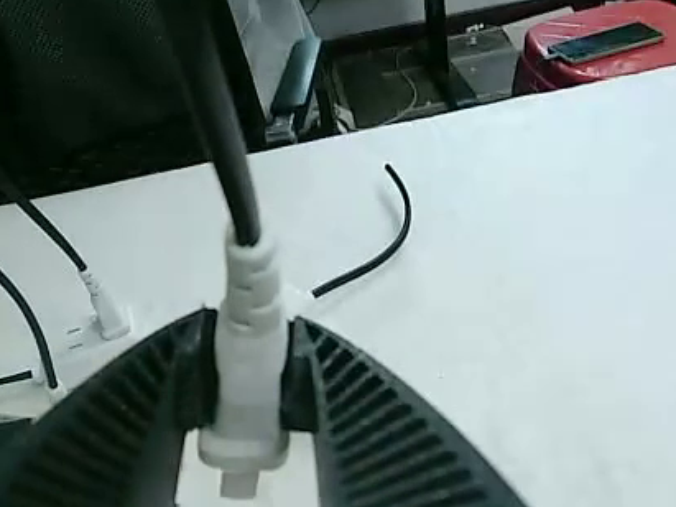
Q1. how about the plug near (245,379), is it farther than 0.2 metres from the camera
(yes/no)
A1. No

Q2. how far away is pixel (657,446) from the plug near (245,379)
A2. 0.223 metres

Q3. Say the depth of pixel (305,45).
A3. 0.853 metres

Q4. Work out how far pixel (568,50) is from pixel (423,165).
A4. 0.669 metres

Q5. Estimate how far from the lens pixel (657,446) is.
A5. 0.295 metres

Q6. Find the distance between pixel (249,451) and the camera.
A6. 0.129 metres

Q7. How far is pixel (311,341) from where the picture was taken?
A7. 0.123 metres

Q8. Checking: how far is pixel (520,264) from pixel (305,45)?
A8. 0.549 metres

